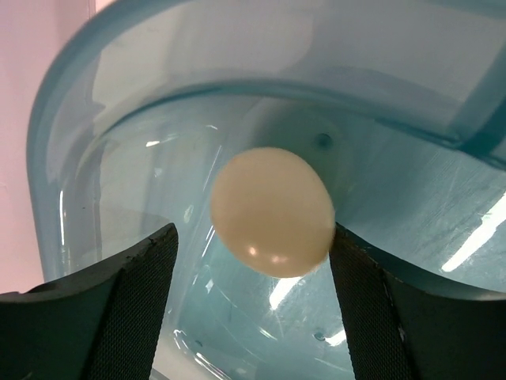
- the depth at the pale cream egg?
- 12.5 cm
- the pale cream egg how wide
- 4.9 cm
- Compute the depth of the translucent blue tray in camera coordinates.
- 12.6 cm
